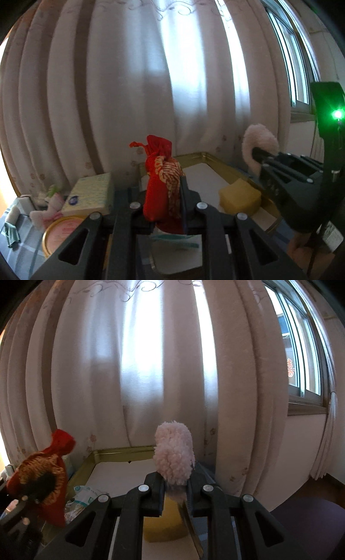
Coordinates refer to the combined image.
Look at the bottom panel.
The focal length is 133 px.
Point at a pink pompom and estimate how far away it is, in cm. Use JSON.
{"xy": [173, 454], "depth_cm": 9.3}
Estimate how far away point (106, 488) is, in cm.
22.8
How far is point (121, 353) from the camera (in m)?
0.237
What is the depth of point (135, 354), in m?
0.244
